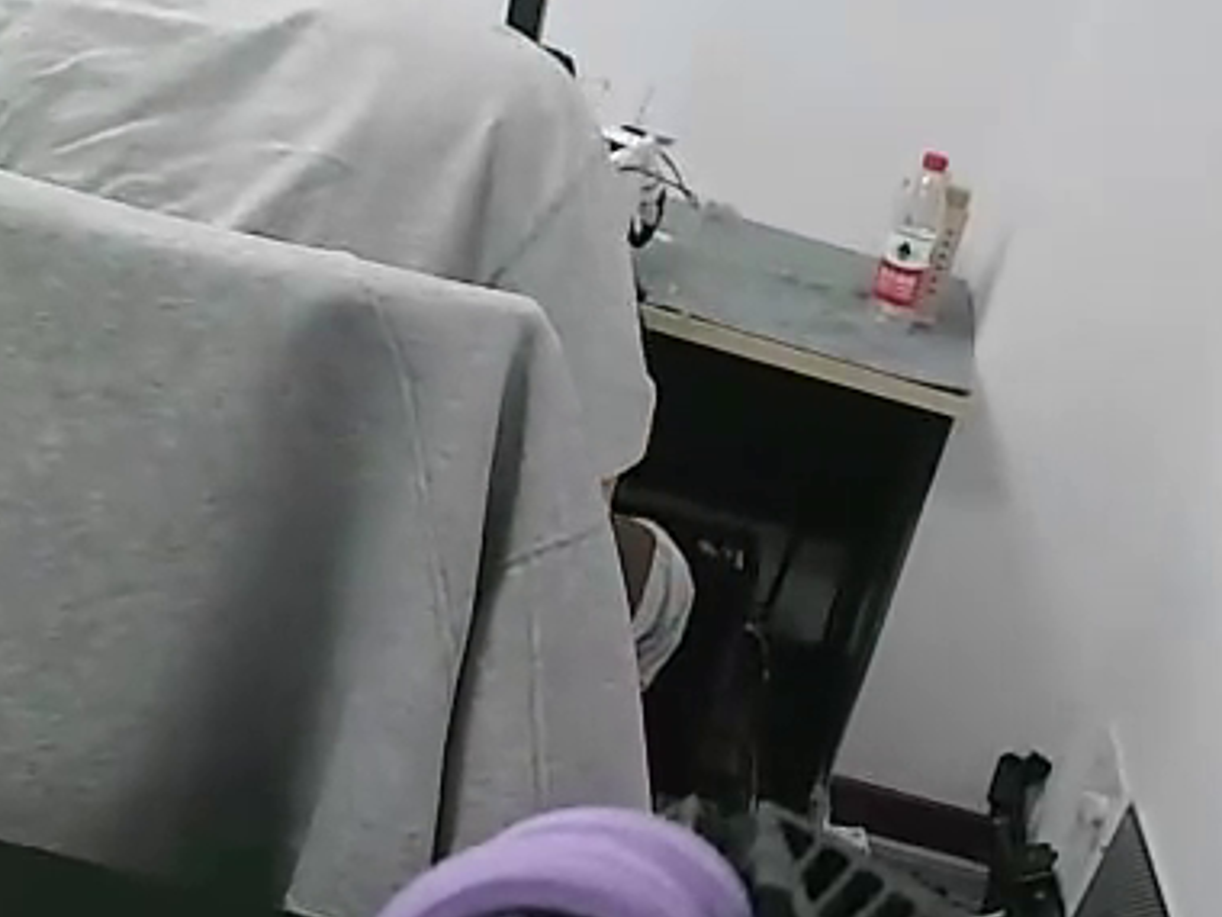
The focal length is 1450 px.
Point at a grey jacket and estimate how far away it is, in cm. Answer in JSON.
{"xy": [271, 619], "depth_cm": 71.4}
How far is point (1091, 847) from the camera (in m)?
1.671
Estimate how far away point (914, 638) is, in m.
1.982
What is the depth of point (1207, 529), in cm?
159.3
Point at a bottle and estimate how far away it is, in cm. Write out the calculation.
Location: (921, 210)
Opposite edges: (892, 313), (939, 156)
Span in the image = √((939 − 892)² + (313 − 156)²) = 164 px
True span ≈ 20.3 cm
Distance = focal length × true span / span in the image = 1450 × 20.3 / 164 = 179.5 cm
